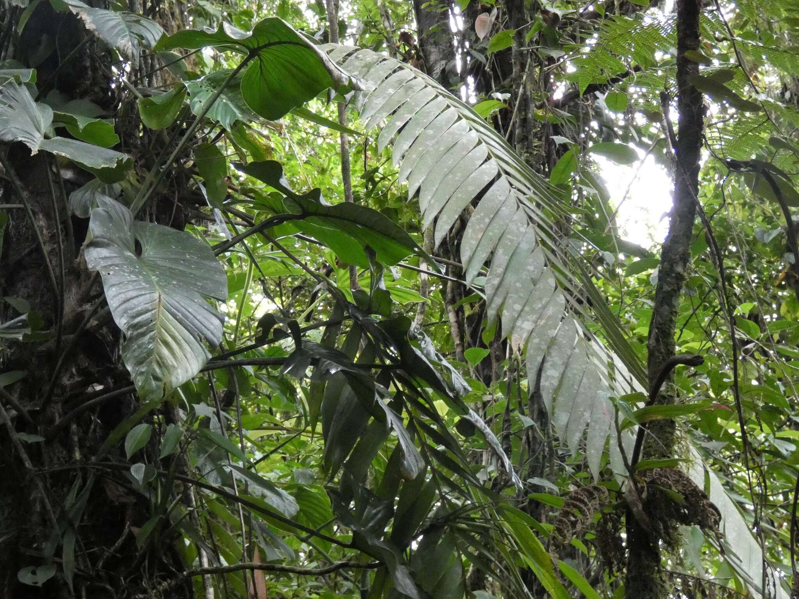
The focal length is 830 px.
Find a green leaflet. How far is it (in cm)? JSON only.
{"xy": [161, 107], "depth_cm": 257.2}
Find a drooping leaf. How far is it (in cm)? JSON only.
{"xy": [157, 295], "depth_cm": 201.5}
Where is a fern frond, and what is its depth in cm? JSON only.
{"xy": [499, 238], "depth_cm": 227.6}
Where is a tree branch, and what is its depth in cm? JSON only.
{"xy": [282, 568], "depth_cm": 227.1}
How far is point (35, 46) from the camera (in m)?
2.851
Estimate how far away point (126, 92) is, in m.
2.991
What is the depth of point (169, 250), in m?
2.271
